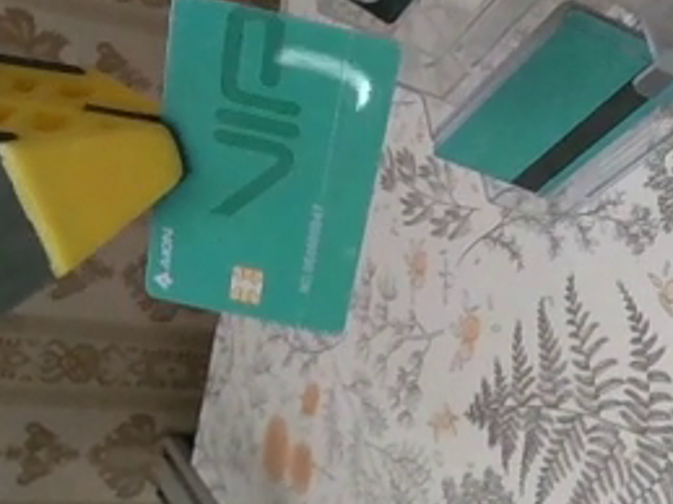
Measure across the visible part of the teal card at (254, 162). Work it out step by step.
Actual size: about 4.8 cm
Edges: (182, 148), (374, 185)
Apparent size = sqrt((374 - 182)^2 + (185 - 148)^2) = 196 px
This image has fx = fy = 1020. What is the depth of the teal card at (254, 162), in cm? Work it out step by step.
Depth = focal length * actual size / apparent size = 1020 * 4.8 / 196 = 25.0 cm
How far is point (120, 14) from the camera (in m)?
0.722
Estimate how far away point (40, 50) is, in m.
0.700
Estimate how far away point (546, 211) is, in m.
0.412
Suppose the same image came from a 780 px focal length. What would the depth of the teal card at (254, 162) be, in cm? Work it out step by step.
Depth = focal length * actual size / apparent size = 780 * 4.8 / 196 = 19.1 cm
